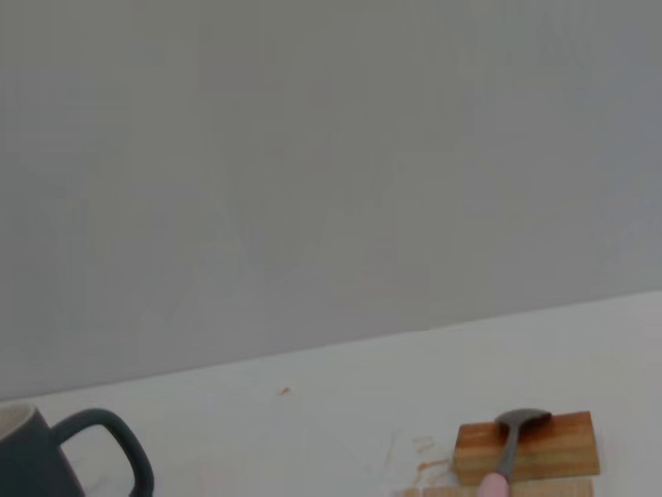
Compute the norm of the vector from the spot at pixel (171, 353) to the spot at pixel (262, 400). I need it in centimetres.
16.3 centimetres
Compute the norm of the vector from the spot at pixel (155, 149) to the spot at pixel (412, 227). I need it in centimetres.
23.2 centimetres
Compute the norm of the vector from the spot at pixel (324, 156) to the spot at pixel (504, 45). I need it in centimetres.
15.9 centimetres
Find the distance between the spot at pixel (324, 156) and the camera. I need it in centimetres.
51.0 centimetres
Is the distance from the camera to the spot at pixel (171, 353) smaller than the distance from the camera to the spot at pixel (412, 227)?
No
Which one is closer to the lens, the spot at pixel (262, 400) or the spot at pixel (20, 395), in this image?
The spot at pixel (262, 400)
please estimate depth for the spot at pixel (504, 45)
I need it in centimetres.
45.5 centimetres
Determine whether the spot at pixel (155, 149) is positioned at a distance of less than 30 centimetres from the camera.
No
